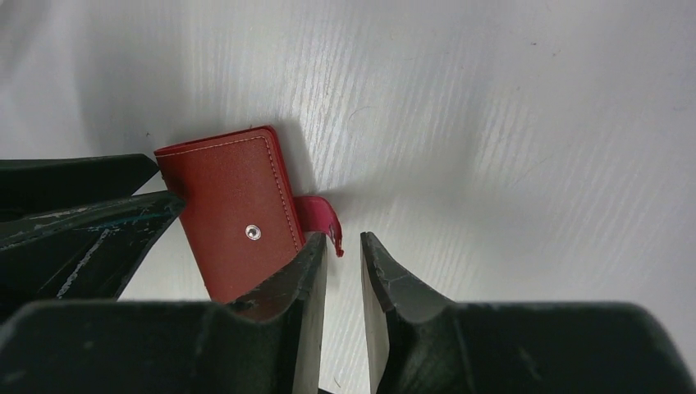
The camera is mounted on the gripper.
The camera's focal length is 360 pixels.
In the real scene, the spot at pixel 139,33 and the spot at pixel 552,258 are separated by 243 millimeters, point to point.
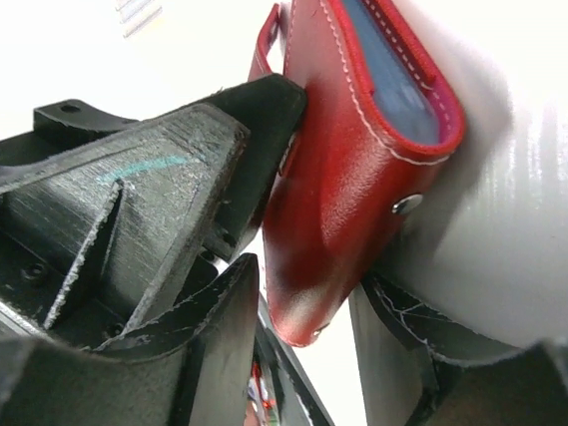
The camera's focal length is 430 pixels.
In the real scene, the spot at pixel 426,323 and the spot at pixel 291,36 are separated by 94 millimeters, point to point.
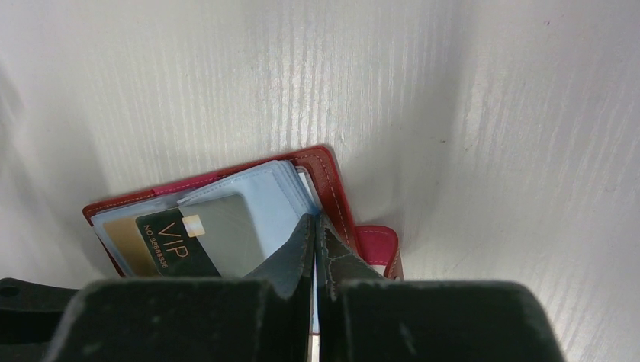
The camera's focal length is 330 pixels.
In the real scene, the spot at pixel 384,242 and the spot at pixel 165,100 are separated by 120 millimeters, point to point.
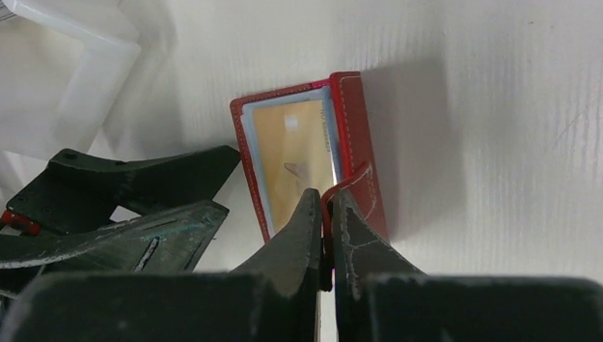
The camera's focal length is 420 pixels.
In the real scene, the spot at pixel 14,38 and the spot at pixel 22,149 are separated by 102 millimeters, point to point.
